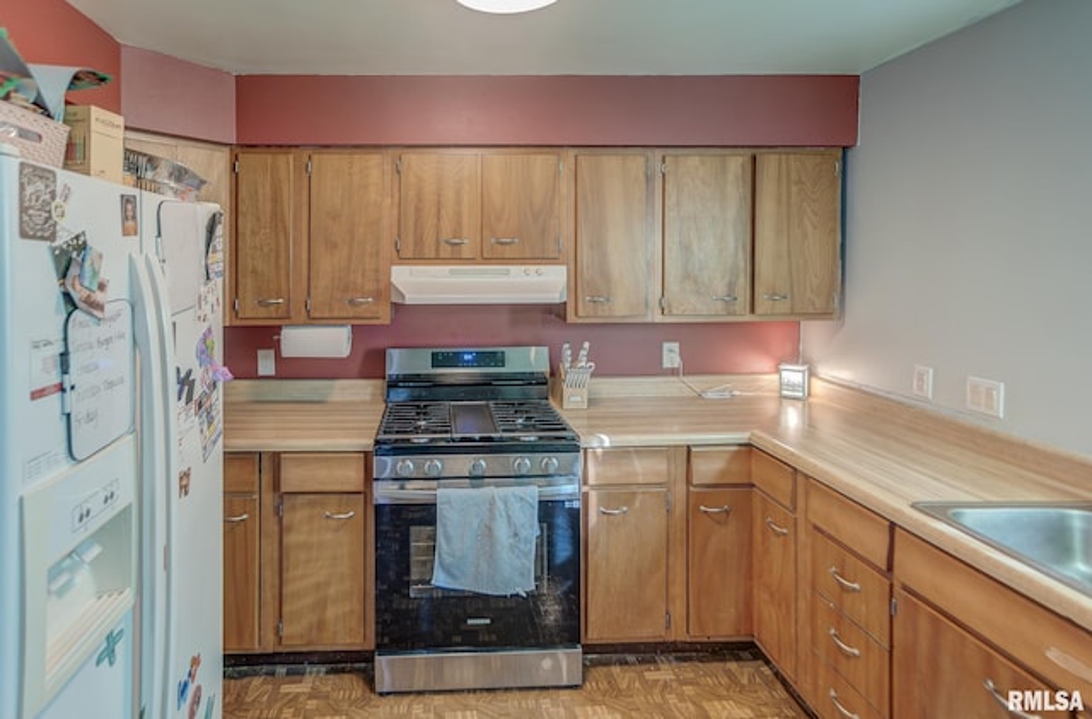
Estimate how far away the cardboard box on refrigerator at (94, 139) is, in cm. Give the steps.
Opposite edges: (95, 106), (95, 177)
Real size ~ 14.3 cm
Apparent size = 177 - 106 = 71 px
Focal length ~ 810 px
Depth = focal length * real size / apparent size = 810 * 14.3 / 71 = 163.1 cm
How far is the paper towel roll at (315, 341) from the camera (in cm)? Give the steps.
Opposite edges: (279, 341), (352, 341)
Real size ~ 29.2 cm
Apparent size = 352 - 279 = 73 px
Depth = focal length * real size / apparent size = 810 * 29.2 / 73 = 324.0 cm
